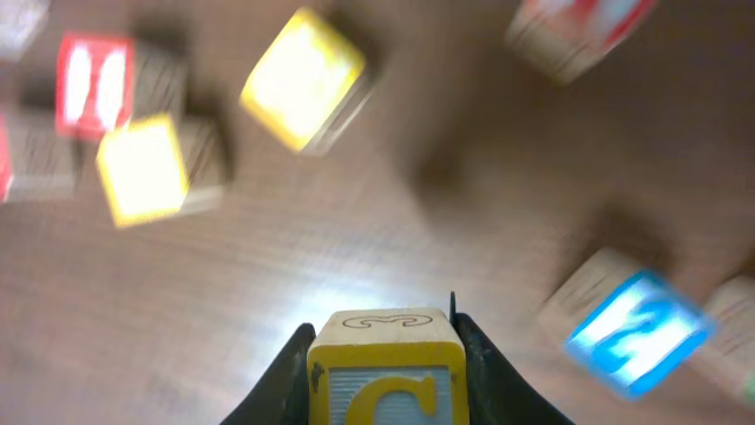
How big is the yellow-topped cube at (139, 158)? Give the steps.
Real size ≈ 3.5 cm
Edges: (130, 126), (157, 218)
Size in pixels = √((157 - 130)² + (218 - 126)²) = 96 px
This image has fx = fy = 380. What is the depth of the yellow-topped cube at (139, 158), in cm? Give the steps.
Depth = focal length × real size / size in pixels = 380 × 3.5 / 96 = 13.9 cm
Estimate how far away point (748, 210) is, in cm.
13.8
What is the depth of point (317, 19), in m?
0.154
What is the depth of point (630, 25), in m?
0.110
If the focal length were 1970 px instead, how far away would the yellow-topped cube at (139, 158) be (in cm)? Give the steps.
Depth = focal length × real size / size in pixels = 1970 × 3.5 / 96 = 71.8 cm
